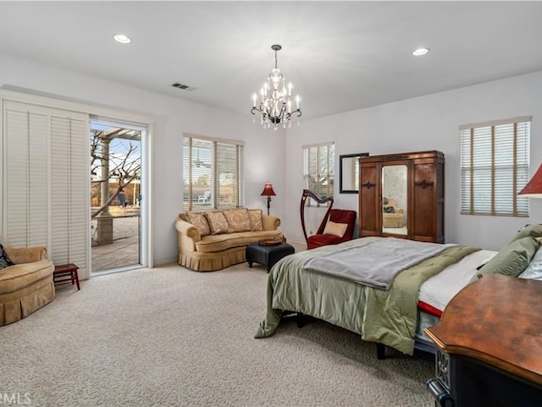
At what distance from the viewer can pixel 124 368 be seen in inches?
84.2

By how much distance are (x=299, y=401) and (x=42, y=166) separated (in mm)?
4129

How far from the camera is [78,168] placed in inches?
164

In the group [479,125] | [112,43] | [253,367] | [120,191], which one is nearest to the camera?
[253,367]

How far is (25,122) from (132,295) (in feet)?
8.36

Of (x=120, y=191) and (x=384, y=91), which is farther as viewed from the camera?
(x=120, y=191)

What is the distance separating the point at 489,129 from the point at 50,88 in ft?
20.4

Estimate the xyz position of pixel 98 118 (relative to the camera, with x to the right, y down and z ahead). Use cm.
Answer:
(-254, -125, 438)

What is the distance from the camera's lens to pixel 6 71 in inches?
145

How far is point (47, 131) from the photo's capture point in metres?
3.89

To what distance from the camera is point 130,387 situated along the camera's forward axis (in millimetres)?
1935

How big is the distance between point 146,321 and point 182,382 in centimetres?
111

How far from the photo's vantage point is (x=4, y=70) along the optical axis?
3664 millimetres

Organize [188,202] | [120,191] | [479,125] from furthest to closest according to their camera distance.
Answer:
[120,191]
[188,202]
[479,125]

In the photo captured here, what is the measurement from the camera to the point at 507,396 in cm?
79

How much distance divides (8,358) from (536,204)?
5955 mm

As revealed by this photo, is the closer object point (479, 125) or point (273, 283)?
point (273, 283)

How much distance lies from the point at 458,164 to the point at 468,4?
2652mm

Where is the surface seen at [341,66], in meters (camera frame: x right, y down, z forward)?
(0.92, -1.79, 3.78)

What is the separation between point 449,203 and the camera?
15.2 ft

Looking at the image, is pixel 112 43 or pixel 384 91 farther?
pixel 384 91

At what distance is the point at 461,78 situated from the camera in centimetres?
411

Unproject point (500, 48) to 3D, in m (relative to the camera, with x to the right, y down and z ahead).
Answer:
(2.60, -1.76, 3.22)
